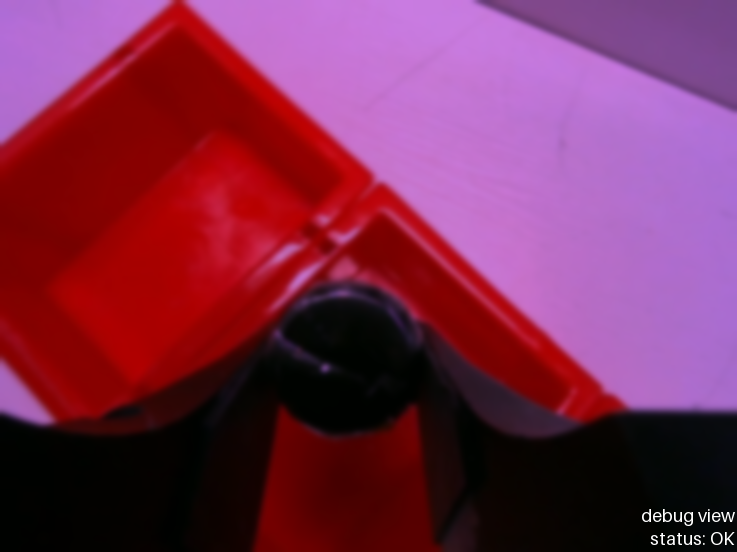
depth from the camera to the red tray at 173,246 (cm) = 25.0
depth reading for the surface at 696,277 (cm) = 25.7
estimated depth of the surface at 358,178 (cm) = 17.9
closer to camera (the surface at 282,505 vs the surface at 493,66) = surface at 282,505
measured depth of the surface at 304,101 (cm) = 26.9
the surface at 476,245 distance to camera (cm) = 25.7
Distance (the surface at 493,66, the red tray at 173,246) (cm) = 21.8
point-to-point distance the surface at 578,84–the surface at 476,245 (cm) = 12.2
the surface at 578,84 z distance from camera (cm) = 27.4
